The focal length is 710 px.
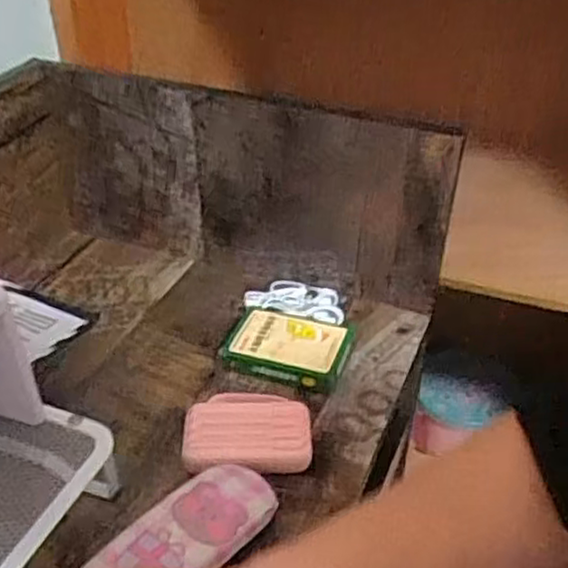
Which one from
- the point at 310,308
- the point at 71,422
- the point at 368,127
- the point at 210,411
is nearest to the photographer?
the point at 71,422

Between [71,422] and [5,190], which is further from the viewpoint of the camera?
[5,190]

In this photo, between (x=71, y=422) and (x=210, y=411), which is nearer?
(x=71, y=422)

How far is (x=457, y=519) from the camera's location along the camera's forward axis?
0.348 metres

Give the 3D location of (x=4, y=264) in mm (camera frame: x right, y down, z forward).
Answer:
(-283, -17, 734)

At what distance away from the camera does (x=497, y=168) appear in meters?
1.165

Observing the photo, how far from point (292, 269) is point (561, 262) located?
465 mm

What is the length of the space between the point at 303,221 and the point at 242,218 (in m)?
0.069

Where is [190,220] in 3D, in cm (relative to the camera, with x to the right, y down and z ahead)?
(-9.9, -6.4, 77.5)

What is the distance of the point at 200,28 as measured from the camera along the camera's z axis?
1.103 metres

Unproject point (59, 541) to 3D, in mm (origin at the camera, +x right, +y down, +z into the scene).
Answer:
(-162, 186, 493)

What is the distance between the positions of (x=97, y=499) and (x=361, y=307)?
33.2 centimetres

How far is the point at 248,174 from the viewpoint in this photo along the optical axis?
0.718 meters

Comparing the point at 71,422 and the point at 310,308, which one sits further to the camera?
the point at 310,308

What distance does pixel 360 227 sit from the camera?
0.696 m

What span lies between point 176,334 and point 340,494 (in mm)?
244

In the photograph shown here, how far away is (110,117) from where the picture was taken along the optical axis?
753 mm

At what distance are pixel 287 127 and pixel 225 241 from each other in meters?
0.160

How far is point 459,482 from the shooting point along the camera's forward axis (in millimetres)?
361

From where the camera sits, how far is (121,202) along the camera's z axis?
79.7cm

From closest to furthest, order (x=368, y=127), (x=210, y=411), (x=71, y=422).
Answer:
(x=71, y=422) < (x=210, y=411) < (x=368, y=127)

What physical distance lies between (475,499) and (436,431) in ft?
3.565

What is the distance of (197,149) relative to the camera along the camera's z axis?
0.725 m
